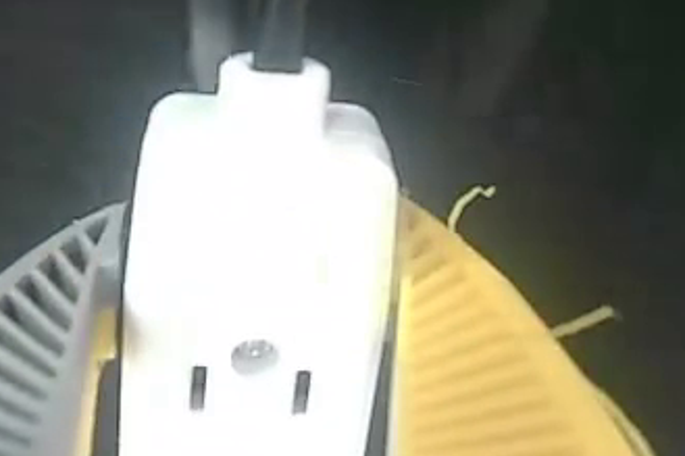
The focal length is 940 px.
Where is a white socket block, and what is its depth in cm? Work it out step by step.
Location: (265, 198)
Edge pixels: (126, 277), (388, 294)
Span in pixels = √((388 - 126)² + (294 - 277)²) = 263 px
Physical span ≈ 3.2 cm
Distance from the camera = focal length × physical span / span in pixels = 940 × 3.2 / 263 = 11.4 cm
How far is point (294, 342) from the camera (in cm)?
11.8
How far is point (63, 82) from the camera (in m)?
0.16
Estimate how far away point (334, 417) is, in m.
0.12
